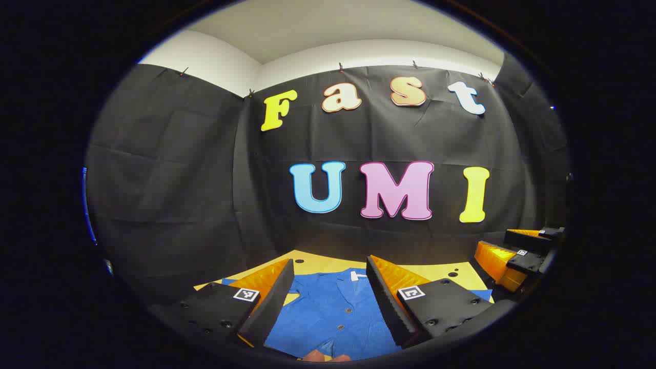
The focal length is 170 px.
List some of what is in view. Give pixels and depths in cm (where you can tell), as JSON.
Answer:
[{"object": "blue shirt", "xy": [333, 315]}, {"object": "yellow table", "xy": [318, 263], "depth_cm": 90.5}]

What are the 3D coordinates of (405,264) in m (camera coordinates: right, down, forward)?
(0.454, 0.494, 0.790)

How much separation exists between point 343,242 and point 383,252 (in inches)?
9.56

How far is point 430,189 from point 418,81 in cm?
69.1

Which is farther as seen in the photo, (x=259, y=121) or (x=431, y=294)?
(x=259, y=121)

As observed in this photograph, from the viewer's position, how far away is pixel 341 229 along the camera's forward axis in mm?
911

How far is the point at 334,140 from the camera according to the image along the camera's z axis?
86.1 cm

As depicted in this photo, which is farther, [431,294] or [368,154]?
[368,154]

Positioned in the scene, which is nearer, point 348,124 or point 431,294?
point 431,294

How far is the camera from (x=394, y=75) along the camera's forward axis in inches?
26.07

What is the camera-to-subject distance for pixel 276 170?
1031 mm

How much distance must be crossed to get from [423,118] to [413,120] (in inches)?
2.36

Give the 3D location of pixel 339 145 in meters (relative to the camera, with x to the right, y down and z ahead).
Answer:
(0.060, -0.275, 0.855)

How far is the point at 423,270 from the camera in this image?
2.310 ft

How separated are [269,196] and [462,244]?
1265 mm

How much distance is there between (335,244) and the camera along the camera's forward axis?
3.085 ft

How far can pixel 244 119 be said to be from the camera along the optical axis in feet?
3.236

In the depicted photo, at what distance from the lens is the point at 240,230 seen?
38.34 inches
